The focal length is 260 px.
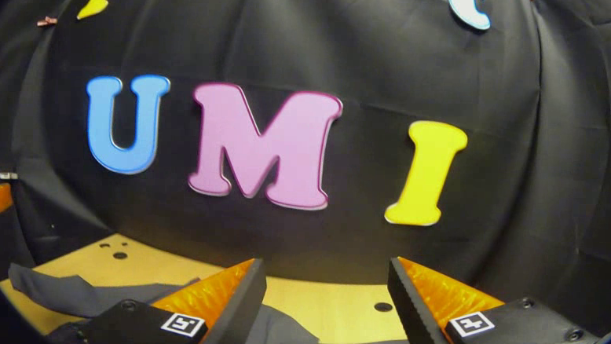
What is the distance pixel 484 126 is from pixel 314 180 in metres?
0.49

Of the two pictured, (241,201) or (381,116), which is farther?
(241,201)

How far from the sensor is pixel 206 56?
1.737ft

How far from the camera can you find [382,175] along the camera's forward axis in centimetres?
58.4

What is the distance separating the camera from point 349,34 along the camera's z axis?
1.666 ft

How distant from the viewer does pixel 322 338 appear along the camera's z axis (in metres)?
0.46

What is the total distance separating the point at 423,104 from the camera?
0.54 meters

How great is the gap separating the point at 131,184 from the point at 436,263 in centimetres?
97.0

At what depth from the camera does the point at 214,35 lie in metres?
0.52

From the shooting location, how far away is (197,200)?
624mm

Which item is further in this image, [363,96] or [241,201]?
[241,201]

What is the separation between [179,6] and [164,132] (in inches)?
16.33

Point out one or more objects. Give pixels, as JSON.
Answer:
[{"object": "sleeve", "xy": [71, 293]}]

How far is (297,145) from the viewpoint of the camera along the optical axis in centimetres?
56.5

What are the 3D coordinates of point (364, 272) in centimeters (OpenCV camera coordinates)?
(17.2, 35.0, 69.9)

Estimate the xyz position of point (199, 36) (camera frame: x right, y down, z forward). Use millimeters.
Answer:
(-281, -386, 517)

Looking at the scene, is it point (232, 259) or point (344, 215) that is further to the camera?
point (232, 259)

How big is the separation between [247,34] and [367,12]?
0.30 m
